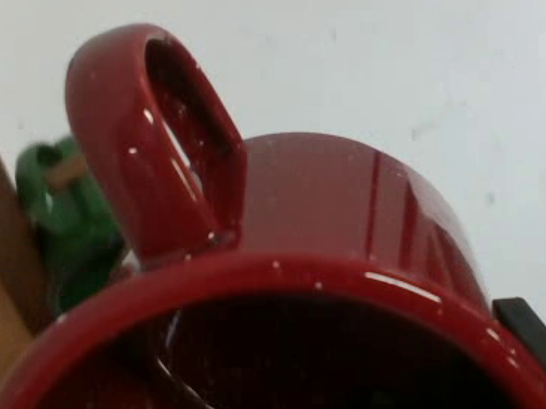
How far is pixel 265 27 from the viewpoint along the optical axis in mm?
653

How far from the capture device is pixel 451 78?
25.09 inches

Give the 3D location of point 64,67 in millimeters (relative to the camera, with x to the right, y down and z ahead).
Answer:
(-139, -91, 627)

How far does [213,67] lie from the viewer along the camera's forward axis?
2.075 ft

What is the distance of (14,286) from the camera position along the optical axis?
0.460m

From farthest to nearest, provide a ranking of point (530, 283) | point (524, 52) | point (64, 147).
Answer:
1. point (524, 52)
2. point (530, 283)
3. point (64, 147)

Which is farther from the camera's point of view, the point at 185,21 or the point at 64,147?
the point at 185,21

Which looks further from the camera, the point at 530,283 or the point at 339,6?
the point at 339,6

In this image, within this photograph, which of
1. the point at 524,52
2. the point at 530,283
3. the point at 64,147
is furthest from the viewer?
the point at 524,52

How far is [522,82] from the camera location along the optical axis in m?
0.638

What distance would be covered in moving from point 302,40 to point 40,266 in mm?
282

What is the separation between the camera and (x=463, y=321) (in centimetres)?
12.4

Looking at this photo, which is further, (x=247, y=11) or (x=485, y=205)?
(x=247, y=11)

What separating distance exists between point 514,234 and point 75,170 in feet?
0.976

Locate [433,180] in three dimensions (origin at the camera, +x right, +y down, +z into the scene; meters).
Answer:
(0.107, -0.016, 0.593)

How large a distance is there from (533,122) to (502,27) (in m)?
0.086

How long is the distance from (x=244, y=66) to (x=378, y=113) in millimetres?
99

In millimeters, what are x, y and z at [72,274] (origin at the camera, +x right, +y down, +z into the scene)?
(-91, 32, 421)

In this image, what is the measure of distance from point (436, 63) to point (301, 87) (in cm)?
10.1

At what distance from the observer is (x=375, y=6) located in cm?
66.7

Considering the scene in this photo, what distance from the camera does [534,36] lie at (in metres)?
0.659

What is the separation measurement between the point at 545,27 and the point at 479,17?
0.162 ft

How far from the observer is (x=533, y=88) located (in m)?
0.636
